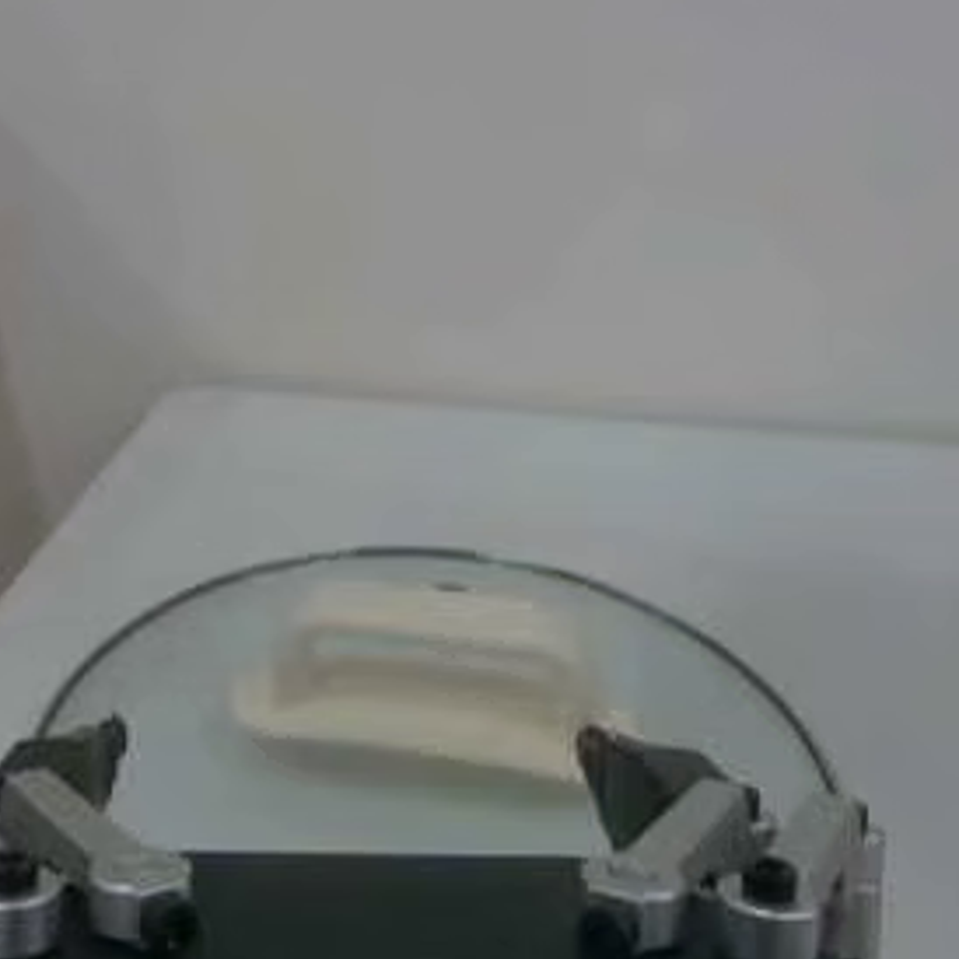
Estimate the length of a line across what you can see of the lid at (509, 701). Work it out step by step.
Physical span ≈ 27.8 cm
Endpoints: (57, 701), (778, 701)
Span in the image = 778 - 57 = 721 px
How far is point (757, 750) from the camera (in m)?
0.418
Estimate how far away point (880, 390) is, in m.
0.642
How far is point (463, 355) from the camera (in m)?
0.689
